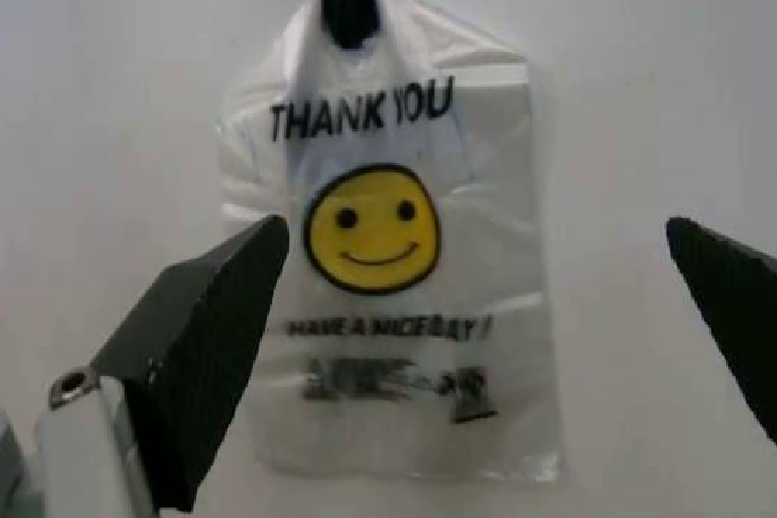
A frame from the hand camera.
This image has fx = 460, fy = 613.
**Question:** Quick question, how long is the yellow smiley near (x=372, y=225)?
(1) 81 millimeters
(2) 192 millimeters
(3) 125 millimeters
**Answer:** 3

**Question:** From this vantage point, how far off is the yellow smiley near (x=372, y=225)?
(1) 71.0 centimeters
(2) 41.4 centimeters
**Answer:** 2

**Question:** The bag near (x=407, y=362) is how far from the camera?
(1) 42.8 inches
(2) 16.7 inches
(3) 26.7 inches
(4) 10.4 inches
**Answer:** 2

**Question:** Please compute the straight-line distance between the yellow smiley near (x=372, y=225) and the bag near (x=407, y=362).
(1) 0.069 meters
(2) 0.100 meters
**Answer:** 2

